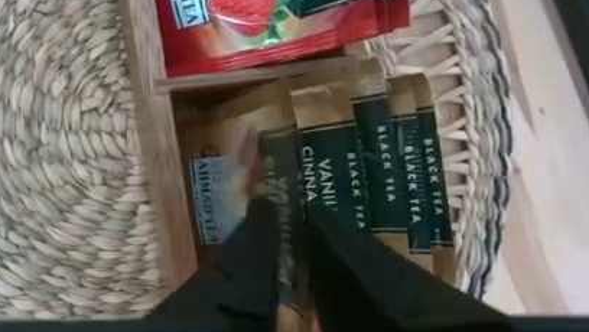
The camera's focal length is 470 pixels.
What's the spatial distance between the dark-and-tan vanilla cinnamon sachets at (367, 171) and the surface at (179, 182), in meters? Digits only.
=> 0.057
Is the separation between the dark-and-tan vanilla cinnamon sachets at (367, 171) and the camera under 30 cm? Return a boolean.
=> True
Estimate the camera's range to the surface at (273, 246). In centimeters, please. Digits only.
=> 8.3
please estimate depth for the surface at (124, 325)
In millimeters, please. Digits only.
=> 35
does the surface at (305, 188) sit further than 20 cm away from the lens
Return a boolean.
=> False
